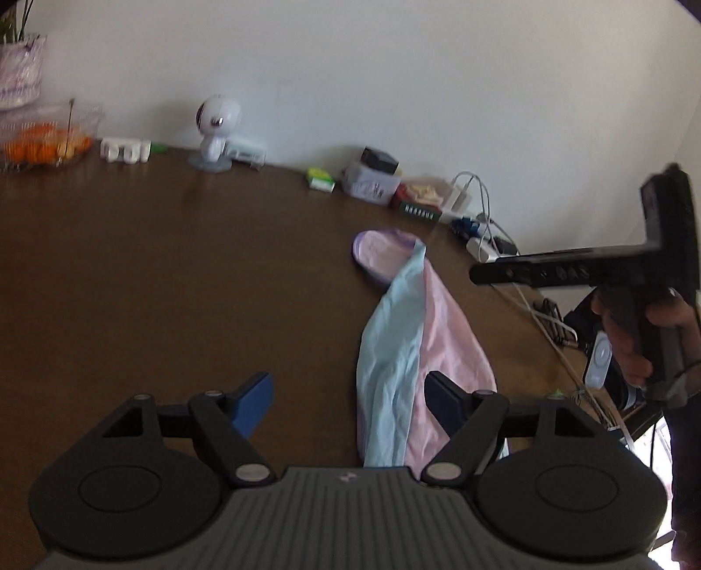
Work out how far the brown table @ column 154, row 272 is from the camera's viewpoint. 28.7 centimeters
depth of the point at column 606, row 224 86.1 centimeters
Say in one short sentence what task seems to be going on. The robot seems to be handling or folding a piece of cloth on a table.
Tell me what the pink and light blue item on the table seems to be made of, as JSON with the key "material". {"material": "fabric"}
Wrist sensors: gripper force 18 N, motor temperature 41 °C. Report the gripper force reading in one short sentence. The gripper force is 18 N.
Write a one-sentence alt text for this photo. A black gripper faces a pink and light blue cloth on a dark brown table, with small items along the far edge and another gripper at the right.
